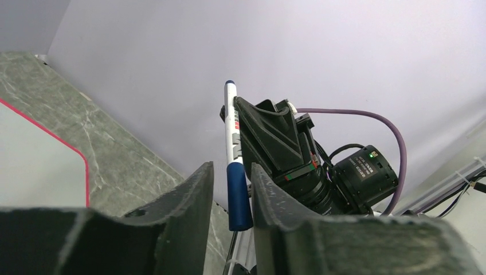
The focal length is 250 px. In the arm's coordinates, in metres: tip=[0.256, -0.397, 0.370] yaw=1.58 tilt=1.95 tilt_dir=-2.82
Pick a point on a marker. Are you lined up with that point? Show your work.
Marker: at (238, 201)
Where the gripper would land if it went straight down: (231, 169)
Gap right in the picture ≈ 0.010 m
Gap up in the picture ≈ -0.020 m
Picture right, in the arm's axes = (cos(yaw), sin(yaw)) = (cos(1.58), sin(1.58)) = (-0.009, 1.000)
Picture up, in the arm's axes = (-sin(yaw), cos(yaw)) = (-1.000, -0.009)
Move = gap right × picture right + gap up × picture up = 0.010 × (-0.009, 1.000) + (-0.020) × (-1.000, -0.009) = (0.020, 0.010) m
Goal = tip + move = (0.256, -0.397) + (0.020, 0.010) = (0.276, -0.387) m
Length of the move = √(0.020² + 0.010²) = 0.022 m
Lined up (within 0.02 m)? 0.022 ≥ 0.02, so no
